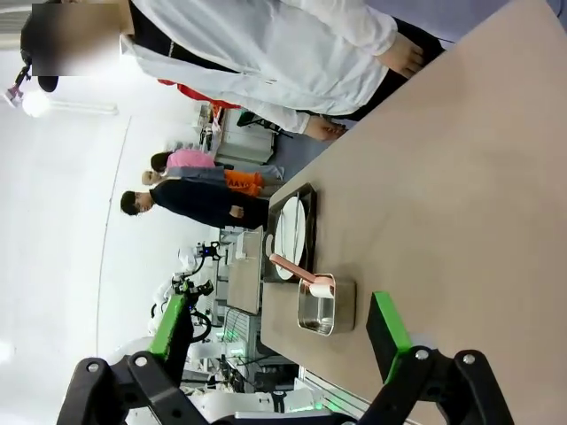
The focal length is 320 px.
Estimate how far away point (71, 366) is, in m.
3.544
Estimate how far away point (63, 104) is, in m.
3.768
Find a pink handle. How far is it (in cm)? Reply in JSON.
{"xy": [302, 274], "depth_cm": 67.0}
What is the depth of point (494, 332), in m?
0.317
